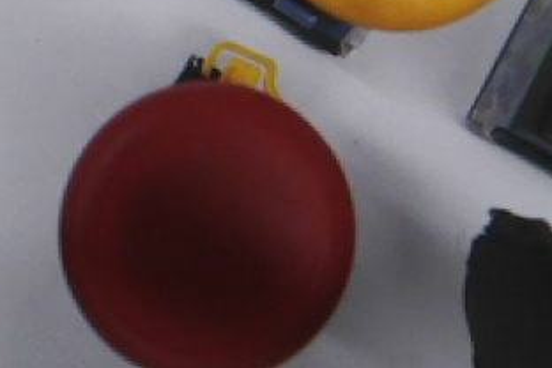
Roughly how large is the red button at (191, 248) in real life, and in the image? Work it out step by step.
Physical span ≈ 3.8 cm
Endpoints: (103, 337), (312, 128)
Apparent span = √((312 - 103)² + (337 - 128)²) = 296 px
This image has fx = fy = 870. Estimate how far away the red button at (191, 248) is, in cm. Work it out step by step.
Depth = focal length × physical span / apparent span = 870 × 3.8 / 296 = 11.2 cm
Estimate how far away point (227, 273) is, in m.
0.111
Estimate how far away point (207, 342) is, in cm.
11.1
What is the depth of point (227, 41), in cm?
18.8
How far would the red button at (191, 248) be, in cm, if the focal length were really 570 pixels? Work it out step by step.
Depth = focal length × physical span / apparent span = 570 × 3.8 / 296 = 7.3 cm
